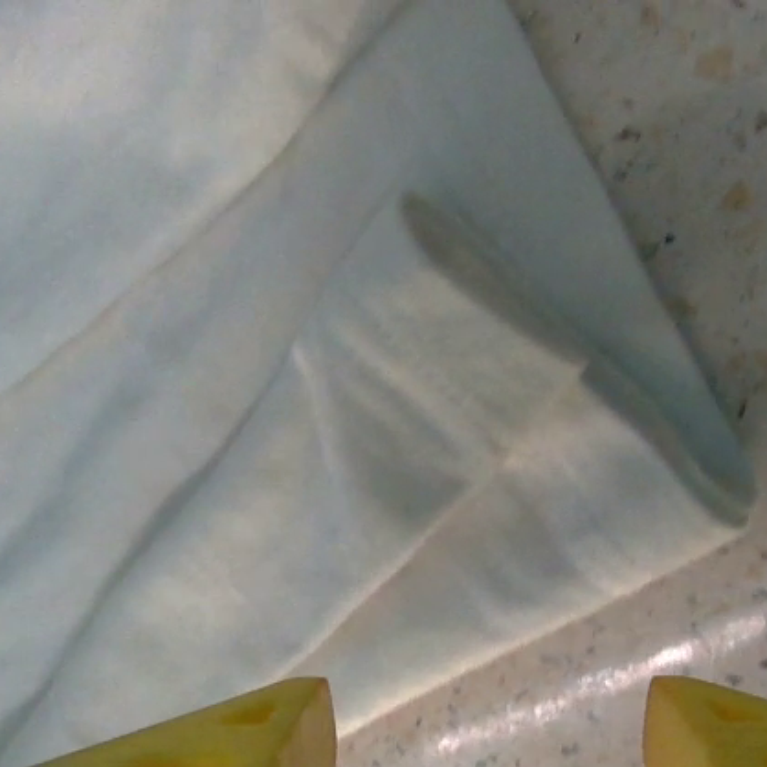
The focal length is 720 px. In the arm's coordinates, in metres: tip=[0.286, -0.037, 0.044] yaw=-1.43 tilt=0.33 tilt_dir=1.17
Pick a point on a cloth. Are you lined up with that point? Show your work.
Cloth: pixel (298, 395)
Going straight down, the gripper lands at: (543, 592)
Offset right in the image: about -0.044 m
Offset up in the image: about 0.033 m
Image right, in the arm's axes = (cos(yaw), sin(yaw)) = (cos(-1.43), sin(-1.43)) = (0.140, -0.990)
Image up, in the arm's axes = (-sin(yaw), cos(yaw)) = (0.990, 0.140)
Move = offset right * image right + offset up * image up = -0.044 * (0.140, -0.990) + 0.033 * (0.990, 0.140) = (0.027, 0.048) m
Target = tip + move = (0.286, -0.037) + (0.027, 0.048) = (0.313, 0.011) m
Length of the move = sqrt(0.027^2 + 0.048^2) = 0.055 m
Lined up (within 0.02 m)? 0.055 >= 0.02, so no
